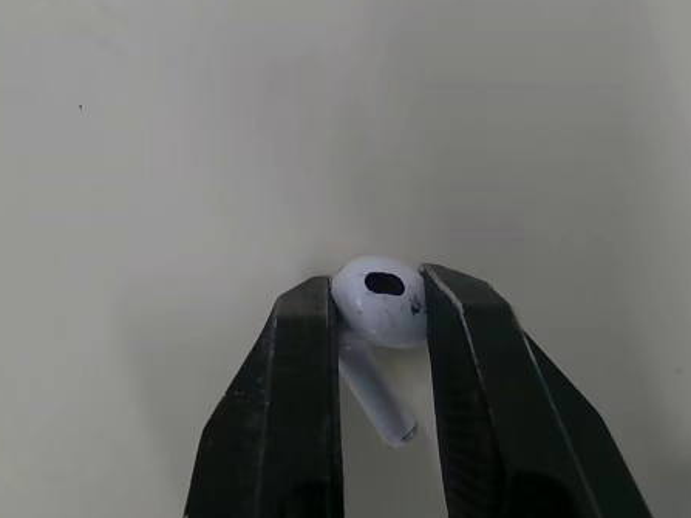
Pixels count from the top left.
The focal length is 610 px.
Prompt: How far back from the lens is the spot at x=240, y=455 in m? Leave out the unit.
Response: 0.065

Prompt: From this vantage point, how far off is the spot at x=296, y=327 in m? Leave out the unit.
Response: 0.078

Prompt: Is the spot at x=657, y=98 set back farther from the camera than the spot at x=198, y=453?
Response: yes

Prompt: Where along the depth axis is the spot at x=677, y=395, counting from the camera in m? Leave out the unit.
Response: 0.108

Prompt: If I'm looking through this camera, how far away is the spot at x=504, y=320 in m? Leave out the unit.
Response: 0.077

